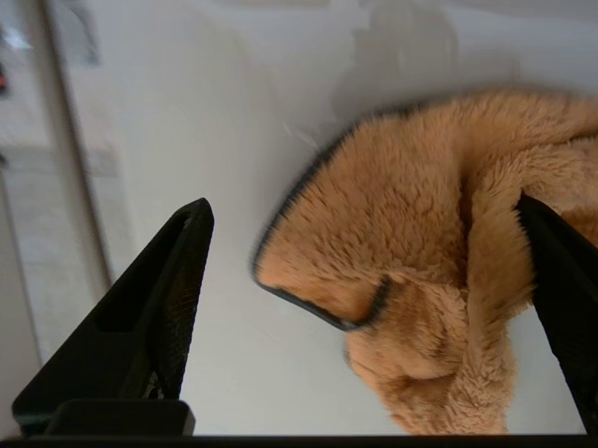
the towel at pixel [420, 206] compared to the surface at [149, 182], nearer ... towel at pixel [420, 206]
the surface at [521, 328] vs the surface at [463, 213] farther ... surface at [521, 328]
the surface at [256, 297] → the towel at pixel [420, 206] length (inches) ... 4.3
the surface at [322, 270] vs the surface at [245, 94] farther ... surface at [245, 94]
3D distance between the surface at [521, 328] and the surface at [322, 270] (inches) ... 4.2
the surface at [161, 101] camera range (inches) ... 7.1
